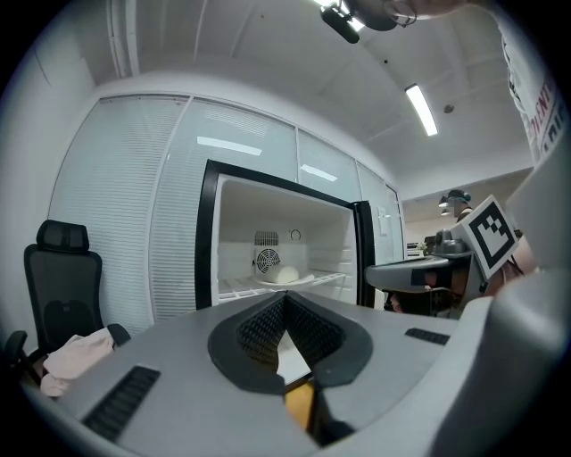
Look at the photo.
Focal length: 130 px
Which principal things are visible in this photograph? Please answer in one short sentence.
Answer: An office chair, an open refrigerator-like compartment, glass partitions with blinds, ceiling lights and a black-and-white square marker are visible.
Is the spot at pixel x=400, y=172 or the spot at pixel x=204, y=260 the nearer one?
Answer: Depth-wise, of the spot at pixel x=400, y=172 and the spot at pixel x=204, y=260, the nearer is the spot at pixel x=204, y=260.
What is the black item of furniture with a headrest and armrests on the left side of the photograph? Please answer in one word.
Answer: Chair
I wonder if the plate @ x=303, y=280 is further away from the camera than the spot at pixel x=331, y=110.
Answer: nope
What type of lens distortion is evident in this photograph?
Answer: Wide-angle fisheye distortion
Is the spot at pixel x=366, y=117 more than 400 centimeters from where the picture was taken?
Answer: nope
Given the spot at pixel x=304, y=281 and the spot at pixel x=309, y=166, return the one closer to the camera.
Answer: Looking at the spot at pixel x=304, y=281 and the spot at pixel x=309, y=166, the camera sits closer to the spot at pixel x=304, y=281.
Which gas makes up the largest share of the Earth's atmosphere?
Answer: Nitrogen
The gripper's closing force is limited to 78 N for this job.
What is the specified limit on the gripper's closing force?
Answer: 78 N
